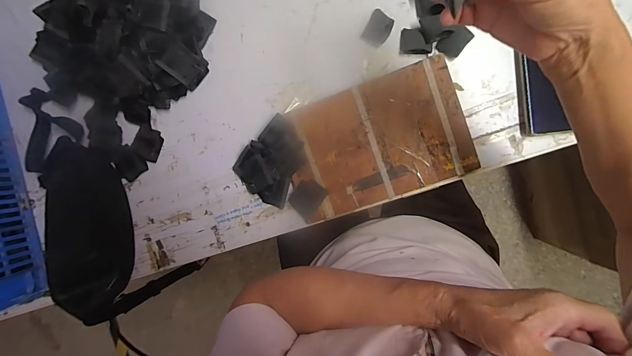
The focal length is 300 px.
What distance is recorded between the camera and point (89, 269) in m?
0.508

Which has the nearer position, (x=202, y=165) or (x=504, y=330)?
(x=504, y=330)

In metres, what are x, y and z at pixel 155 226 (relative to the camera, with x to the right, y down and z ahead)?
(-0.286, 0.086, 0.538)

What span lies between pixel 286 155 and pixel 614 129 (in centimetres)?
37.3

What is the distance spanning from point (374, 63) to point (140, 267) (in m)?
0.538

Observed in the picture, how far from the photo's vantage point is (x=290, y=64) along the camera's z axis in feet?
1.604

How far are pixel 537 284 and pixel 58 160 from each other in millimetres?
1525

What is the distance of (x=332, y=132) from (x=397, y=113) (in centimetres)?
10.1

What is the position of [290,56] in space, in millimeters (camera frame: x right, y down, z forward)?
(-42, -195, 488)

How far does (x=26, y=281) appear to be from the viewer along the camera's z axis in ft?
1.778

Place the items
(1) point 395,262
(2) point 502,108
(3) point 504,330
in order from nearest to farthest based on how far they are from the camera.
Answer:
1. (3) point 504,330
2. (1) point 395,262
3. (2) point 502,108

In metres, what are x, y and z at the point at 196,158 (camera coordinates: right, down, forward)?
(-0.204, -0.033, 0.516)

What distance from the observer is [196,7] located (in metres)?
0.482

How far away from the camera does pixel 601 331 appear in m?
0.220

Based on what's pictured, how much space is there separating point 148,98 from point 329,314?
0.448 metres

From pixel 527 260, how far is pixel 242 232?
3.883 feet

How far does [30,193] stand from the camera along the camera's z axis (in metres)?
0.573

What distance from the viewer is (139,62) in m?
0.459

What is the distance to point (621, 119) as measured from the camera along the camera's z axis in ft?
0.807

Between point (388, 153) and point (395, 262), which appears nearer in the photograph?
point (395, 262)

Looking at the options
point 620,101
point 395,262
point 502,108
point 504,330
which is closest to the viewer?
point 504,330

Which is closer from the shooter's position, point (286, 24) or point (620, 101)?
point (620, 101)

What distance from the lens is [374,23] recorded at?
45.6 cm
